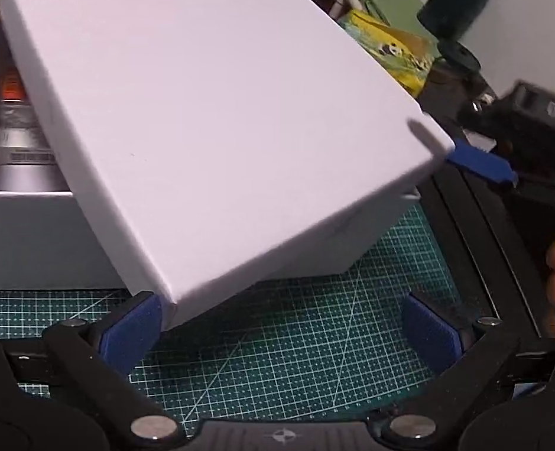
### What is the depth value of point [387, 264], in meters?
0.395 metres or so.

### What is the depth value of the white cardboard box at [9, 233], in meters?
0.201 metres or so.

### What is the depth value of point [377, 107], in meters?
0.255 metres or so.

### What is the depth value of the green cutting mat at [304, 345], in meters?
0.323 metres or so.

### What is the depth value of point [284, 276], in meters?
0.341 metres or so.

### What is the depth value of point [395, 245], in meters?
0.411 metres or so.

